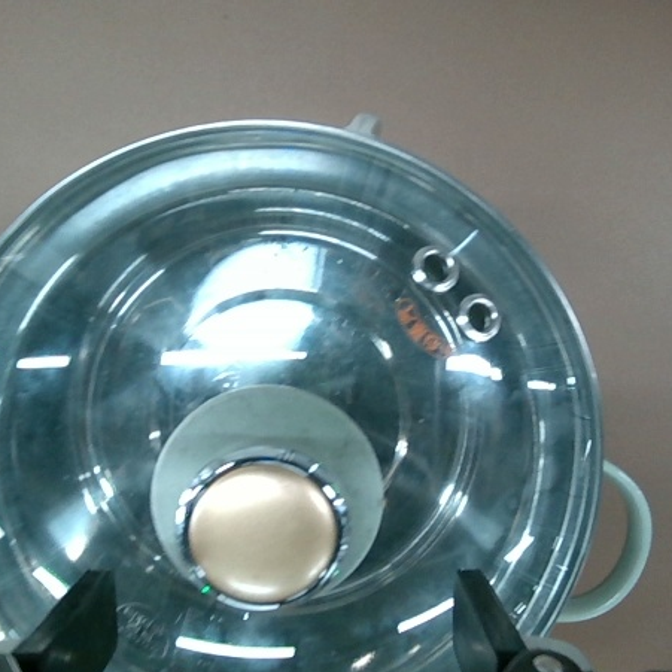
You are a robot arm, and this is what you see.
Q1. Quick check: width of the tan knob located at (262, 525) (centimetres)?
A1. ~3.6 centimetres

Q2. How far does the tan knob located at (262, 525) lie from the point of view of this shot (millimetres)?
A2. ~145 millimetres

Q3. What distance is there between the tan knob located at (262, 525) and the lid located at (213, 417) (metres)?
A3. ~0.037 metres

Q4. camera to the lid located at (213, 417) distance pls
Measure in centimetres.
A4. ~16.7 centimetres

